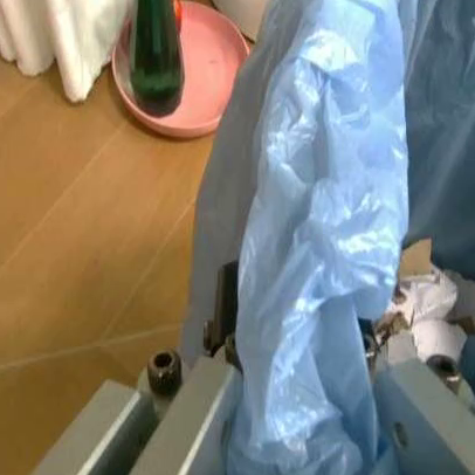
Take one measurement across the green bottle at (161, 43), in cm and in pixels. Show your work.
True size ≈ 6.5 cm
Edge pixels: (130, 43), (179, 43)
Apparent size = 179 - 130 = 49 px
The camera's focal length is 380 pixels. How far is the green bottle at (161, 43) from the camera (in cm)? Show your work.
Depth = focal length × true size / apparent size = 380 × 6.5 / 49 = 50.4 cm
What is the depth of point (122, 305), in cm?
46.5
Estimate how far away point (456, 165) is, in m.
0.199
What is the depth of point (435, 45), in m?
0.171
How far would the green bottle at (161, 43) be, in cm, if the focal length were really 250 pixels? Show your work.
Depth = focal length × true size / apparent size = 250 × 6.5 / 49 = 33.2 cm
